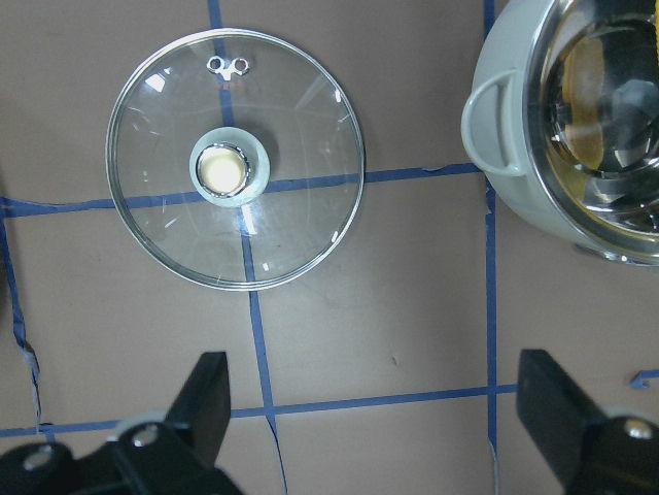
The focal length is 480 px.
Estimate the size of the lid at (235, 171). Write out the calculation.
True size ≈ 23.7 cm
Endpoints: (235, 29), (235, 289)
Size in the image = 289 - 29 = 260 px
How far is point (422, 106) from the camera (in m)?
0.439
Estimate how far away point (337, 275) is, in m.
0.477
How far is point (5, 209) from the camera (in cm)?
45.5
